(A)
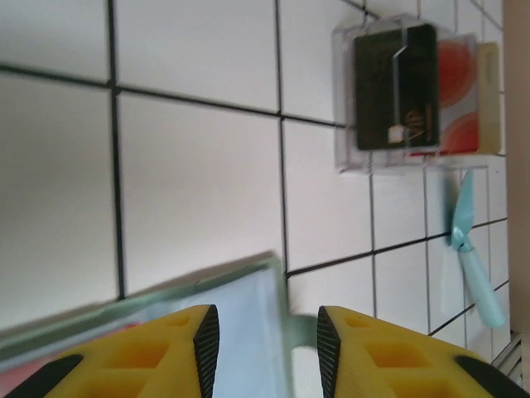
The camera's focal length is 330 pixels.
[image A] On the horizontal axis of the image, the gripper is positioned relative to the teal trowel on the left.
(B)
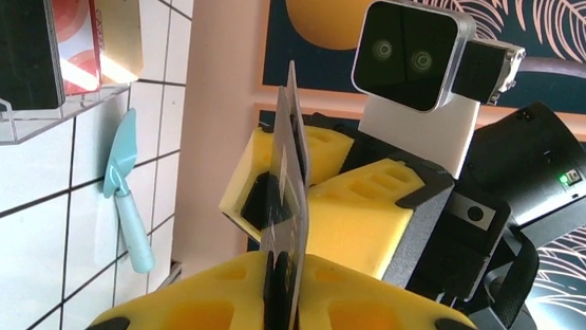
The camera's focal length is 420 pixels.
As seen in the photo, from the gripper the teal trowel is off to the left.
